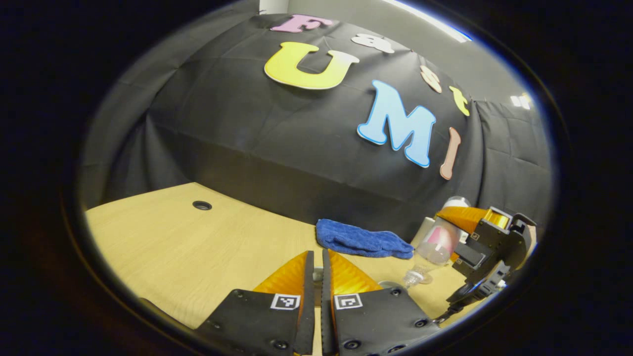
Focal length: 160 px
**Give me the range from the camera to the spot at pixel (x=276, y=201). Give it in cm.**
It's about 52 cm away.

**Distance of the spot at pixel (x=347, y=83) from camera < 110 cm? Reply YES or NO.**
YES

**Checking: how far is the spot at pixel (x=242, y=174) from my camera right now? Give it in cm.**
Looks like 49 cm.

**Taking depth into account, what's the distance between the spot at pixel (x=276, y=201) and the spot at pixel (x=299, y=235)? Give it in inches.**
7 in

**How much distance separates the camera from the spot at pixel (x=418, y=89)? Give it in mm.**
About 536 mm.

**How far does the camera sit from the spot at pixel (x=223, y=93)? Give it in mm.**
It's 413 mm away.

